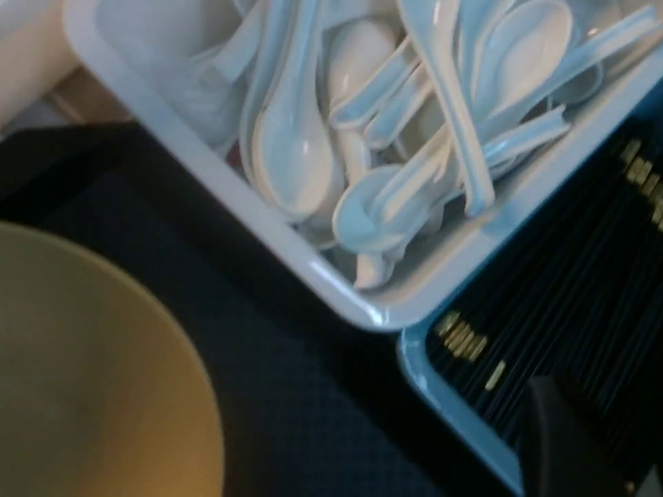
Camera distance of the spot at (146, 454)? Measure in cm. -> Approx. 33 centimetres.
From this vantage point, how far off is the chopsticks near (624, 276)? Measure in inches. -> Approx. 16 inches.
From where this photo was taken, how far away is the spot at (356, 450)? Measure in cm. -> Approx. 37 centimetres.
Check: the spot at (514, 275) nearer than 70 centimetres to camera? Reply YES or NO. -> YES.
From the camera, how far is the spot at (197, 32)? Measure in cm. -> Approx. 35 centimetres.
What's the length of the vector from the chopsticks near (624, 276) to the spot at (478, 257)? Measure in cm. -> Approx. 17 centimetres.
